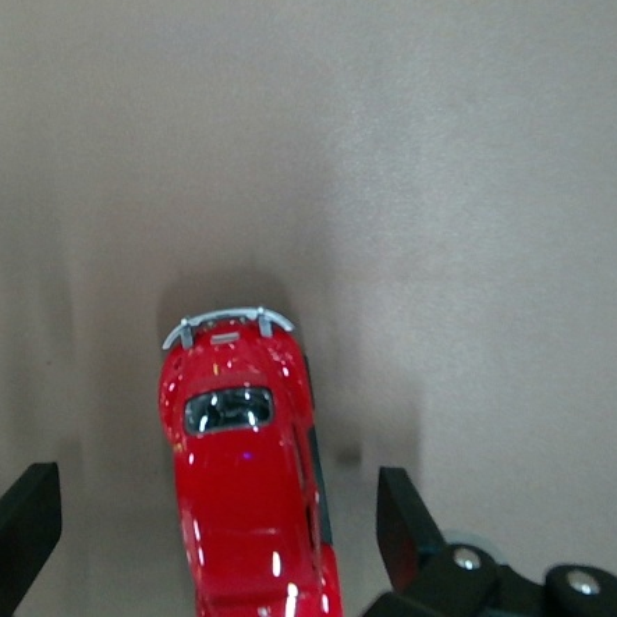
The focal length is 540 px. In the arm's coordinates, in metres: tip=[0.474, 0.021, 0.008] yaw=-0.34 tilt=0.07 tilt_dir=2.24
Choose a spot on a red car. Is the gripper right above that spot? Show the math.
Red car: pixel (245, 478)
Spot straight below the gripper: (224, 481)
Gap right in the image: about 0.009 m
Gap up in the image: about 0.012 m
Image right, in the arm's axes = (cos(yaw), sin(yaw)) = (cos(-0.34), sin(-0.34)) = (0.943, -0.333)
Image up, in the arm's axes = (-sin(yaw), cos(yaw)) = (0.333, 0.943)
Move = gap right * image right + gap up * image up = 0.009 * (0.943, -0.333) + 0.012 * (0.333, 0.943) = (0.012, 0.008) m
Target = tip + move = (0.474, 0.021) + (0.012, 0.008) = (0.486, 0.029) m
Distance to move = sqrt(0.012^2 + 0.008^2) = 0.014 m
Lined up (within 0.02 m)? 0.014 < 0.02, so yes
